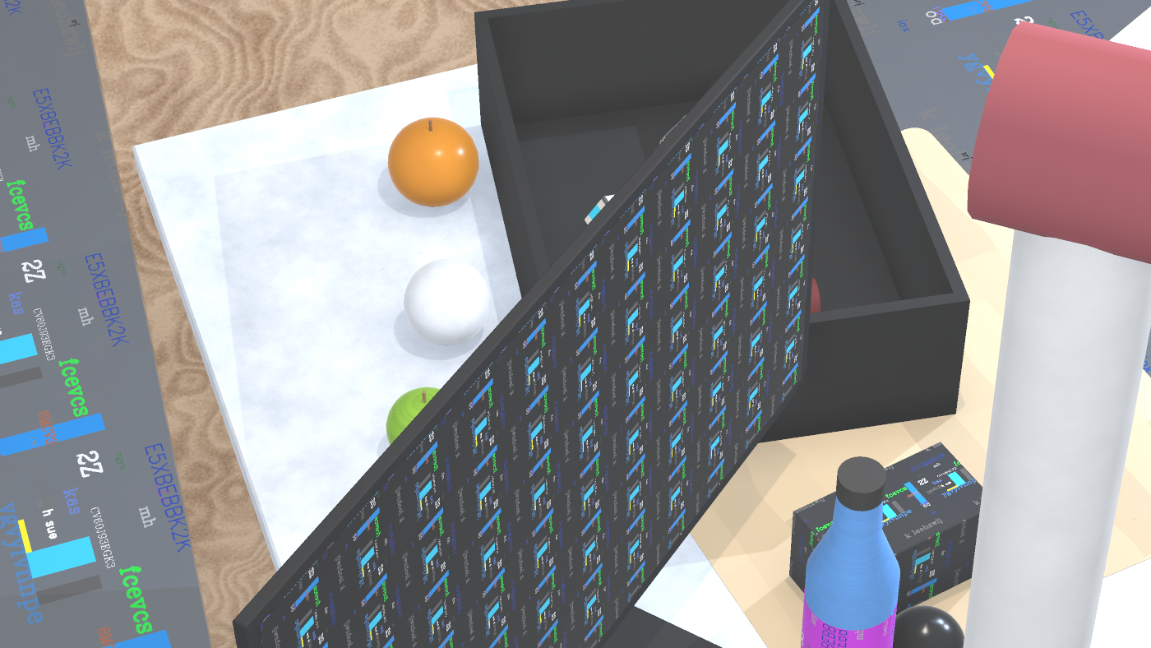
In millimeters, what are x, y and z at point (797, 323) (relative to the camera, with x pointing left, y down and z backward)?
(-154, 0, -1764)

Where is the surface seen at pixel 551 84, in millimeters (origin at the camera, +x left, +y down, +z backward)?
(20, -200, -2131)

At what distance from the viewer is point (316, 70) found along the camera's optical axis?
7.337ft

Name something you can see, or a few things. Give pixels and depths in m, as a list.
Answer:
- ball [446,302]: 1.930 m

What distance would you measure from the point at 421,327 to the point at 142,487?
1203 mm

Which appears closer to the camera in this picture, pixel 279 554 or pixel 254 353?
pixel 279 554

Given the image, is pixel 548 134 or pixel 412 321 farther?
pixel 548 134

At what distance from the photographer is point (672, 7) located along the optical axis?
2.097m

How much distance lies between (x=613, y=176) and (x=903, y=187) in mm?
275

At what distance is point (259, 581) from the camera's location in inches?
105.24

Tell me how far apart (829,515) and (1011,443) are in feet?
1.881

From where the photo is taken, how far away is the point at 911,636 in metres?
1.703

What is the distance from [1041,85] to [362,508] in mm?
426

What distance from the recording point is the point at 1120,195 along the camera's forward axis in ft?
3.378

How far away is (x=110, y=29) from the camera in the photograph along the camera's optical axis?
213.2 cm

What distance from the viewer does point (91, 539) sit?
9.863 ft

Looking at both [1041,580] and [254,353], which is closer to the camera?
[1041,580]

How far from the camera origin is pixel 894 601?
163.4 cm
